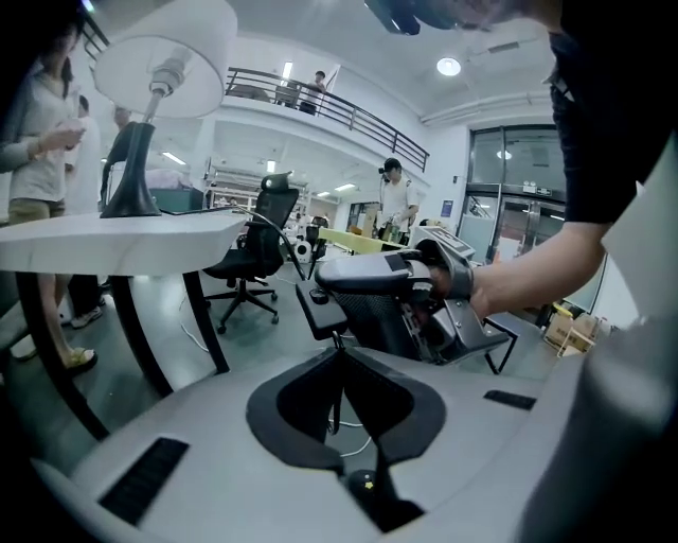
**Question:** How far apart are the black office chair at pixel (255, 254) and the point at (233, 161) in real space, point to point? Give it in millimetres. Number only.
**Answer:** 4681

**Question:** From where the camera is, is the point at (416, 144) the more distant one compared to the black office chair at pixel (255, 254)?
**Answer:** yep

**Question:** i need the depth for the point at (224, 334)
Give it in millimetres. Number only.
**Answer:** 878

